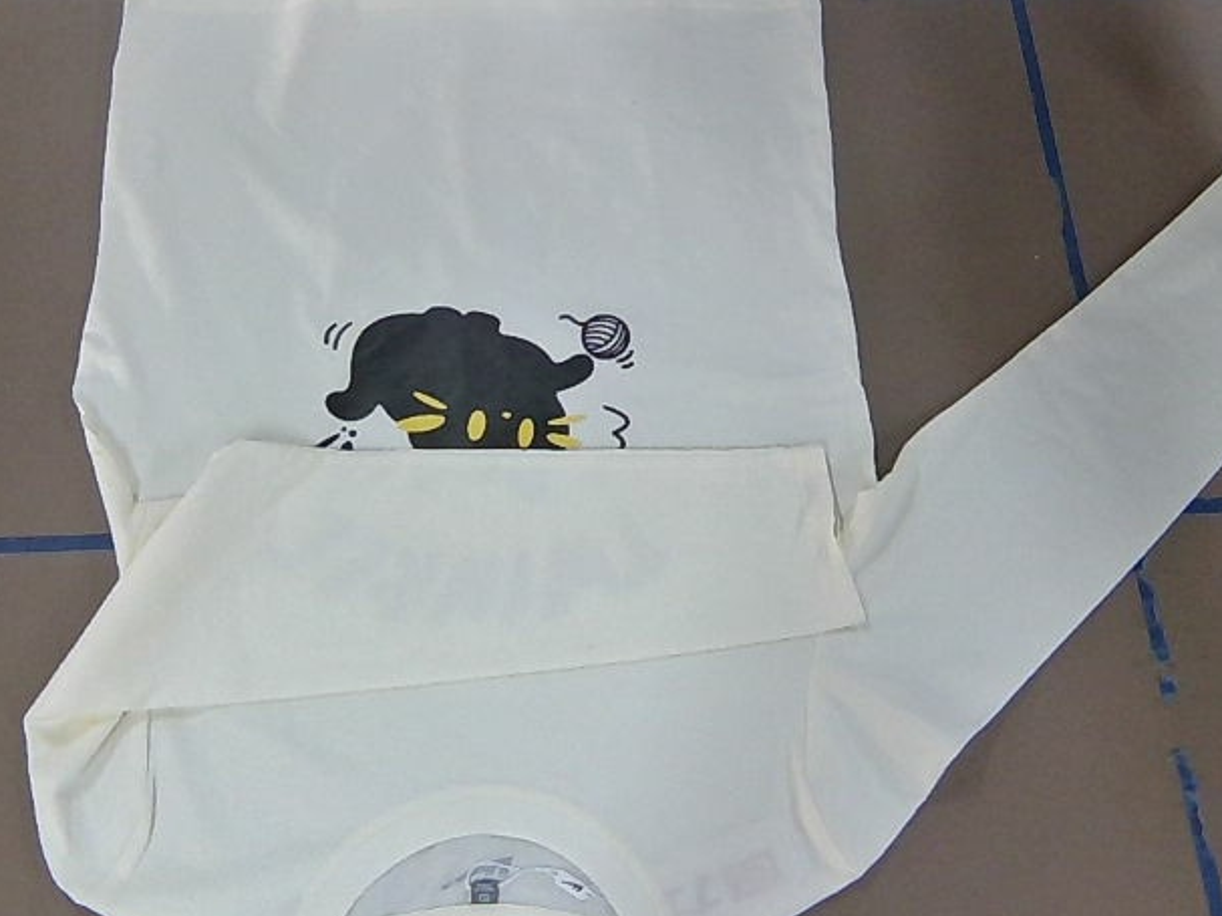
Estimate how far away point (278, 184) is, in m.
0.917
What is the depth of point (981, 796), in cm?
78.2
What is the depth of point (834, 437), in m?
0.868
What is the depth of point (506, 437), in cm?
85.4
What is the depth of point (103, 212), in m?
0.908
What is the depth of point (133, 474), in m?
0.832
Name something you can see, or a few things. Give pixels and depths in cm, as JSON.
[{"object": "cream long-sleeve cat shirt", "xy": [536, 594], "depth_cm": 80.6}]
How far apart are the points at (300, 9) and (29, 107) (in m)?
0.194
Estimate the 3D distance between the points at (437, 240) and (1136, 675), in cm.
50.4
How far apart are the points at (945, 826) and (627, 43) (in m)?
0.552
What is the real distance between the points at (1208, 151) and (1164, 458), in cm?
23.8
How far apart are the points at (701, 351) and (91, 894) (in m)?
0.465
